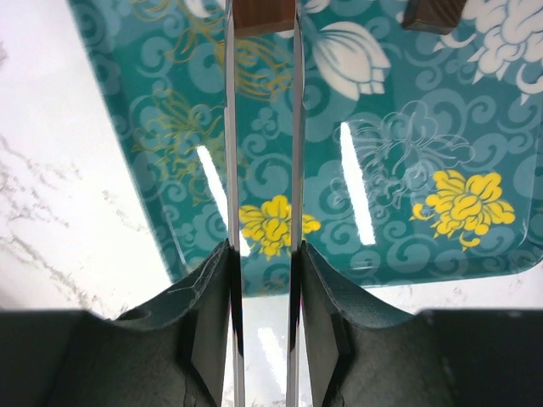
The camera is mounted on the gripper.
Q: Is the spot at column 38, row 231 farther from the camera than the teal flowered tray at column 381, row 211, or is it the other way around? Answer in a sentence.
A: In terms of distance to the camera, between the spot at column 38, row 231 and the teal flowered tray at column 381, row 211 the larger belongs to the spot at column 38, row 231.
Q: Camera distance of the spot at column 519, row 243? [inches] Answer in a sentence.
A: Looking through the camera, the spot at column 519, row 243 is about 8.9 inches away.
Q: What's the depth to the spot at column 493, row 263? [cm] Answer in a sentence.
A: Measured from the camera, the spot at column 493, row 263 is 22.7 centimetres away.
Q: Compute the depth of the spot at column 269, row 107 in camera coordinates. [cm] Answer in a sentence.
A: Relative to the camera, the spot at column 269, row 107 sits at a depth of 20.8 centimetres.
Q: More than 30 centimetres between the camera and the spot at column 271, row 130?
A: No
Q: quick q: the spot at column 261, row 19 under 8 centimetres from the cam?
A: No
